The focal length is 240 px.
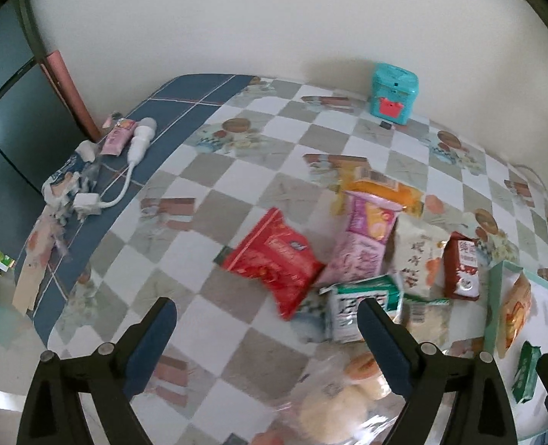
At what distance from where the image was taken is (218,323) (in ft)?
0.694

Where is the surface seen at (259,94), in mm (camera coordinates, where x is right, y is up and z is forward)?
(-26, 258, 423)

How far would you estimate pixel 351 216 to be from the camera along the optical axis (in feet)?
0.686

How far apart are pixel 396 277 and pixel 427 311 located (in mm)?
56

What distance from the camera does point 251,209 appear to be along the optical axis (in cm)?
27.9

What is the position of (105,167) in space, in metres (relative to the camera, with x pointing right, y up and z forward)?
(-0.327, 0.113, 0.363)

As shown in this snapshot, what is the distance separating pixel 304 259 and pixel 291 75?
43.2 centimetres

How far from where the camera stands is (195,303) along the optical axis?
0.223 meters

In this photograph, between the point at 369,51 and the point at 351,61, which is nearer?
the point at 369,51

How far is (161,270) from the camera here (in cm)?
24.6

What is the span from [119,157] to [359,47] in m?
0.500

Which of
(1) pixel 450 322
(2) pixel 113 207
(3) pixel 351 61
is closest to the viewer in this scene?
(1) pixel 450 322

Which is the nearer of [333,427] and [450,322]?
[333,427]

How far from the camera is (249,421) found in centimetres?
15.7

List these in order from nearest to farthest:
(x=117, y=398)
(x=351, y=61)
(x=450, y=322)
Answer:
1. (x=117, y=398)
2. (x=450, y=322)
3. (x=351, y=61)

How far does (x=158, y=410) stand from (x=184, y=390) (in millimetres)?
43

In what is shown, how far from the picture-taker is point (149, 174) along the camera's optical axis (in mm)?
332

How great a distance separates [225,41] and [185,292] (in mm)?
544

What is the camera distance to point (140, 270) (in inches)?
9.71

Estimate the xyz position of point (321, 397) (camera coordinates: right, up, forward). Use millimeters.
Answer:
(38, -134, 141)

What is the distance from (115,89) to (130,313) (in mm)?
998

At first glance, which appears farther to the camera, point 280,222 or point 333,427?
point 280,222

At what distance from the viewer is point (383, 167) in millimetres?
297
